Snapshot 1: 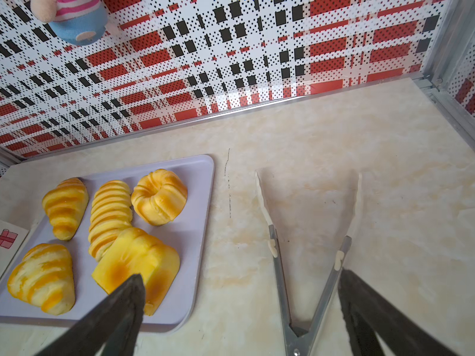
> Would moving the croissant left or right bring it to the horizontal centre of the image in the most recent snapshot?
Right
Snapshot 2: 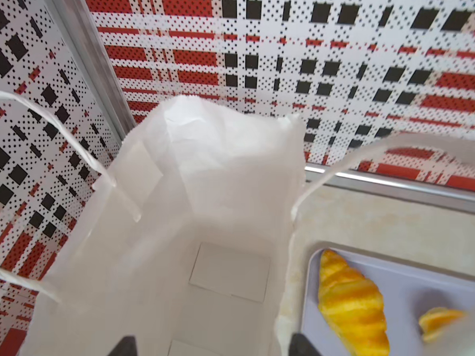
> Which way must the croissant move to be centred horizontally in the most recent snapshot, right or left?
Left
